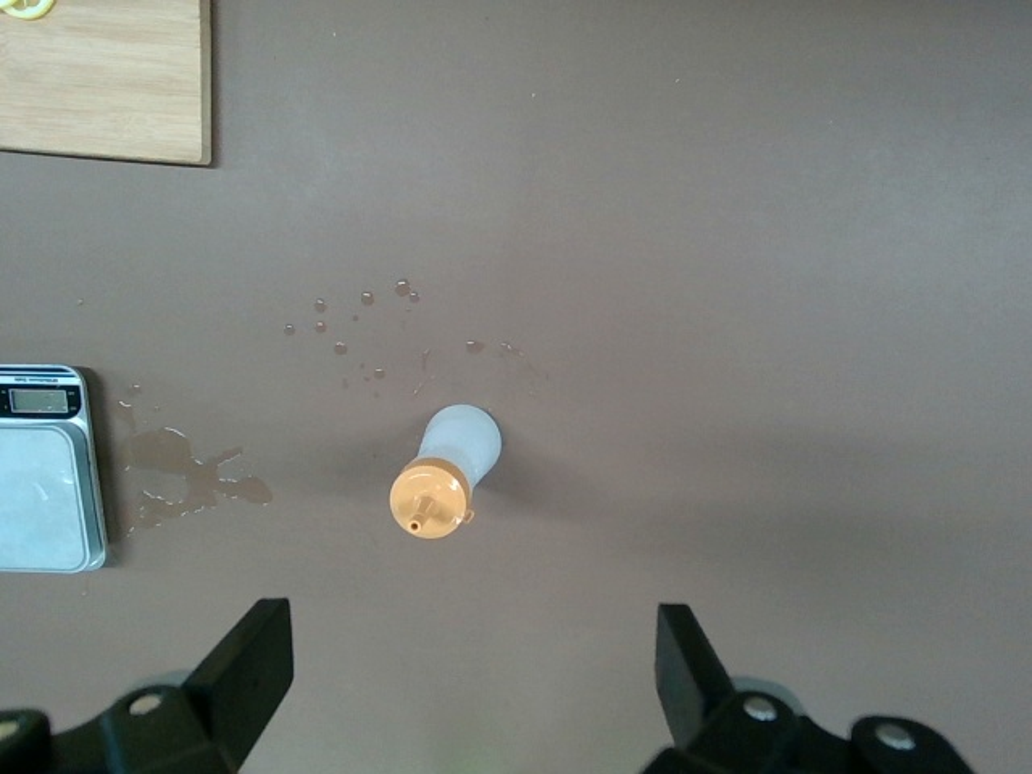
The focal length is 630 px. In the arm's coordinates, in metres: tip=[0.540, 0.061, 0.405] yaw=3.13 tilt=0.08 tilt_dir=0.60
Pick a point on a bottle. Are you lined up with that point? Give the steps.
Bottle: pixel (431, 492)
Where the gripper would land: (534, 381)
Error right in the image ≈ -0.063 m
Error up in the image ≈ -0.050 m
Image right, in the arm's axes = (cos(yaw), sin(yaw)) = (cos(3.13), sin(3.13)) = (-1.000, 0.012)
Image up, in the arm's axes = (-sin(yaw), cos(yaw)) = (-0.012, -1.000)
Move = error right * image right + error up * image up = -0.063 * (-1.000, 0.012) + (-0.050) * (-0.012, -1.000) = (0.064, 0.049) m
Goal = tip + move = (0.540, 0.061) + (0.064, 0.049) = (0.604, 0.110) m
Distance to move = sqrt(0.064^2 + 0.049^2) = 0.081 m
Lined up (within 0.02 m)? 0.081 >= 0.02, so no
